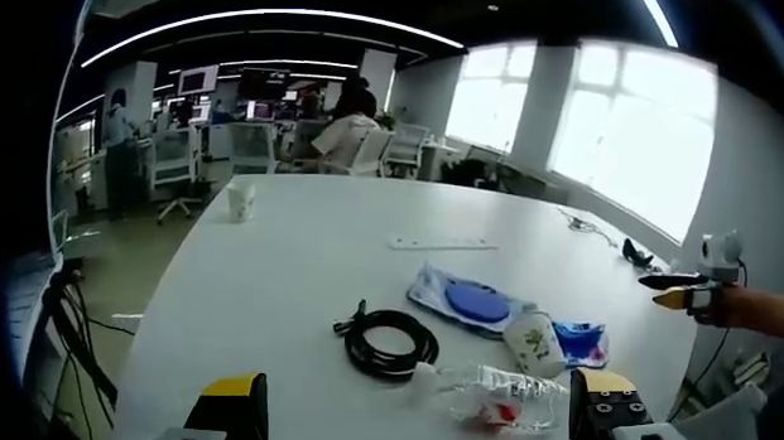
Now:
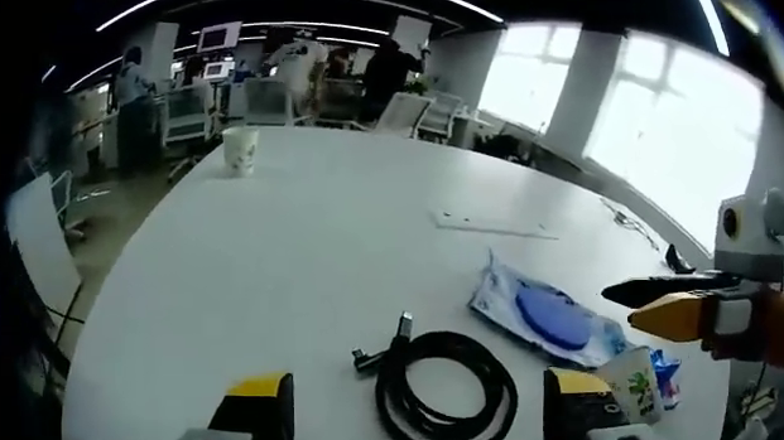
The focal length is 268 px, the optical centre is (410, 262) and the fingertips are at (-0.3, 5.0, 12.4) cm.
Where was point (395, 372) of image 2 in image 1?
[356, 331]
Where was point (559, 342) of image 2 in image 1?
[476, 316]
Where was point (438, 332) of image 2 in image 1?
[384, 310]
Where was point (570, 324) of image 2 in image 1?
[488, 306]
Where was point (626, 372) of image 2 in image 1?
[524, 330]
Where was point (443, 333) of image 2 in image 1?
[387, 311]
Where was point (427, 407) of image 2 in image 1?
[375, 348]
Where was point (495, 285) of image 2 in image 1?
[428, 283]
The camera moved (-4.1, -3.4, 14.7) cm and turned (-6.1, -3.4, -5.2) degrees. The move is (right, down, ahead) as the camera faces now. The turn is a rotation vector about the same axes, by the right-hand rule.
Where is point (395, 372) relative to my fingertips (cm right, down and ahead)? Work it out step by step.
Same point in image 1: (356, 331)
Lens distortion: small
Corrected for the turn = (356, 331) rotated by (6.1, 3.4, 5.2) degrees = (369, 296)
Shift in y = 296 - 372 = -76 px
Pixels from centre = 296 - 262 = 34 px
Depth = (focal length · move down - pixels from centre · move ahead) / shift = (268 · (-3.4) - 34 · 14.7) / (-76) = (-911.2 - 499.8) / (-76) = -1411 / (-76) = 18.6 cm
Right of the camera ≈ -1.1 cm
Down from the camera ≈ 8.2 cm
Offset = (right, down, depth) - fingertips = (-1.1, 8.2, 18.6) - (-0.3, 5.0, 12.4) = (-0.8, 3.2, 6.2) cm
Is that point where the fingertips would close? no
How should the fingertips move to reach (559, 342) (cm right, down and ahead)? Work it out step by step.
Same point in image 1: (476, 316)
Lens distortion: too large to triangulate
Depth by eye ≈ 23.9 cm
Right of the camera ≈ 15.6 cm
Down from the camera ≈ 8.4 cm
Offset = (right, down, depth) - fingertips = (15.6, 8.4, 23.9) - (-0.3, 5.0, 12.4) = (15.9, 3.4, 11.5) cm
Is that point where the fingertips would close? no
